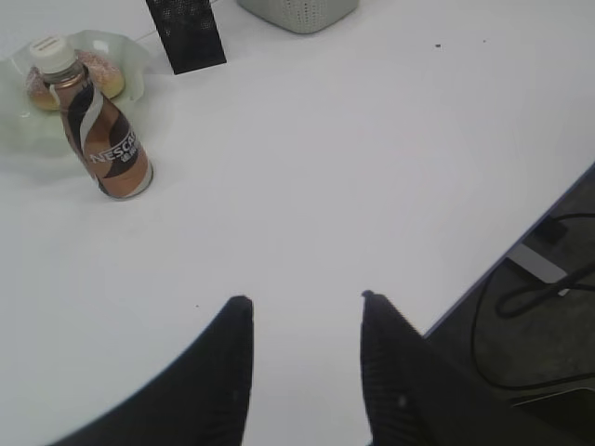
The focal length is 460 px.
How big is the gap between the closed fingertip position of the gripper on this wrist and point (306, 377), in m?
0.250

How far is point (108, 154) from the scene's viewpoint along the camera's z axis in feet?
1.414

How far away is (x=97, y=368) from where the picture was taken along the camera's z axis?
14.64 inches

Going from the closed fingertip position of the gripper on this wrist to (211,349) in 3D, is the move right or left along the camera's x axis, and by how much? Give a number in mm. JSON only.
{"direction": "left", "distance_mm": 19}

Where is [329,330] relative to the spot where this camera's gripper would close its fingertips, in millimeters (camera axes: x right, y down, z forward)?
(23, 67, 250)

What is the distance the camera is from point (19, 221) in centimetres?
47.7

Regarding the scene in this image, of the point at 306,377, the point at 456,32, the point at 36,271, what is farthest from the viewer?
the point at 456,32

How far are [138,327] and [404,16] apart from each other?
52.4cm

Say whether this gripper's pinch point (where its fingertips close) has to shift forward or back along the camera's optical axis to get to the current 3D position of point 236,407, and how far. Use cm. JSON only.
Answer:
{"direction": "back", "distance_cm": 2.2}

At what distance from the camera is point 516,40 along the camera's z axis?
1.901ft

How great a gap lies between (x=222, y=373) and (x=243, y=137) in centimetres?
45.2

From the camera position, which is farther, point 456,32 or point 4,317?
point 456,32

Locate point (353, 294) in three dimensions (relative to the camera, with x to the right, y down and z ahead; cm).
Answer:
(4.8, 7.3, 38.9)

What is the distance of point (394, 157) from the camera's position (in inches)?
18.84

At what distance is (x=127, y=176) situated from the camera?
0.458 meters

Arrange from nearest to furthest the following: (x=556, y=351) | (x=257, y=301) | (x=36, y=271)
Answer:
(x=257, y=301) < (x=36, y=271) < (x=556, y=351)

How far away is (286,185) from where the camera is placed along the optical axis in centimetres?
46.9

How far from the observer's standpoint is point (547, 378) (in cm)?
112.8

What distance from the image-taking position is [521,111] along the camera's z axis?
1.648ft

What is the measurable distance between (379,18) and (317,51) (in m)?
0.110

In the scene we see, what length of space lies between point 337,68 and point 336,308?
0.329 meters

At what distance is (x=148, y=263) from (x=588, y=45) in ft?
1.866

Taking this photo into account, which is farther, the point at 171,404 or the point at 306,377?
the point at 306,377

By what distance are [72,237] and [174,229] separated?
102 millimetres

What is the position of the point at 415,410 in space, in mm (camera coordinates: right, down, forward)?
(18, 31, 71)

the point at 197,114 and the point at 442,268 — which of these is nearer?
the point at 442,268

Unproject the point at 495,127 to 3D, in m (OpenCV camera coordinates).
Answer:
(0.210, -0.086, 0.490)
